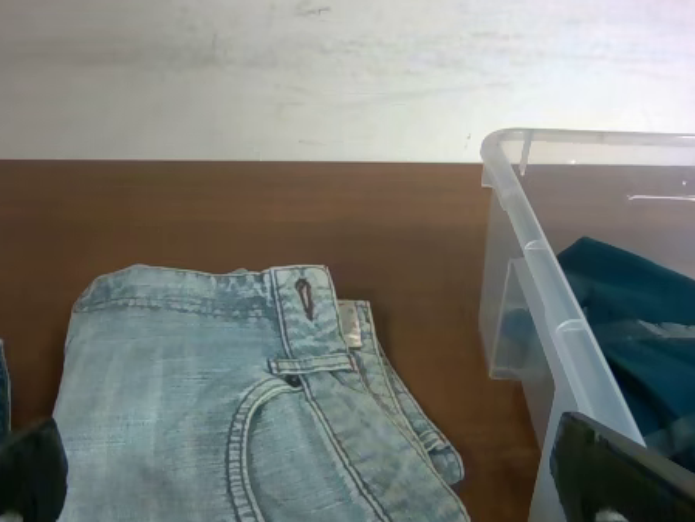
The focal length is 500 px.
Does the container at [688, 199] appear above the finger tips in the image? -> Yes.
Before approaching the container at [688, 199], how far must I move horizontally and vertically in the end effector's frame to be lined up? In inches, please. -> Shift 9.5 in right and 1.2 in down.
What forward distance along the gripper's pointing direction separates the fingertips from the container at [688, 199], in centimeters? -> I'd say 23.5 cm.
